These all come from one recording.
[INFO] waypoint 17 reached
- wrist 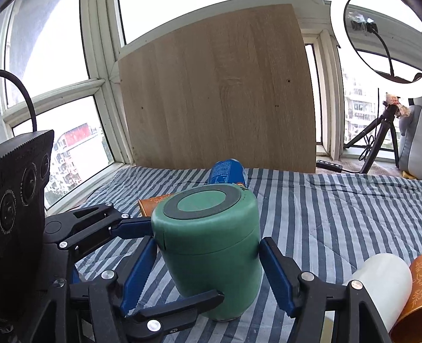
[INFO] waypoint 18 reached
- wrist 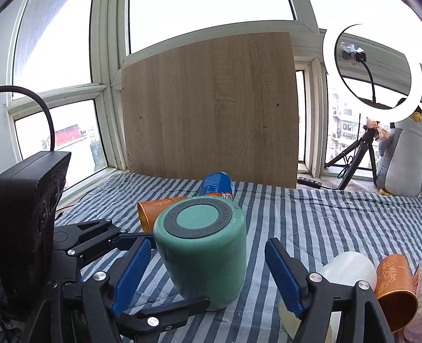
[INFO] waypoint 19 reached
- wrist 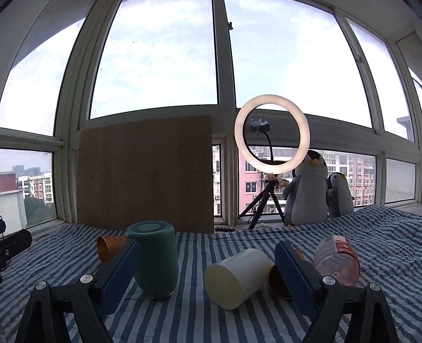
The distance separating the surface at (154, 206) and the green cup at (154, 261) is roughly 380mm.
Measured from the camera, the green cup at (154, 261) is 225mm away.
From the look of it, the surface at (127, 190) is 593mm from the camera.
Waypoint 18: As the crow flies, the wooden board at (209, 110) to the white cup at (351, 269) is 449mm.
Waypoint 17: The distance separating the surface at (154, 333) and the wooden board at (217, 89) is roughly 438mm.
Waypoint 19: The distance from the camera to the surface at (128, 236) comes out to 223mm.
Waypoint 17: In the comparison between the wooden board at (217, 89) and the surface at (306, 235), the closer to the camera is the surface at (306, 235).
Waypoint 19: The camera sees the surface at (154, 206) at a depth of 588mm.
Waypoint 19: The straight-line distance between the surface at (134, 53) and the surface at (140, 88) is 213mm.
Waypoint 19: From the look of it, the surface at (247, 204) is 707mm from the camera.
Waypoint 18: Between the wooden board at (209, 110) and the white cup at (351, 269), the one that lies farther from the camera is the wooden board.
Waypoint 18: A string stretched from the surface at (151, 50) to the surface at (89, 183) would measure 532mm.
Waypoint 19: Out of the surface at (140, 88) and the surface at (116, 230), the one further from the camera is the surface at (140, 88).
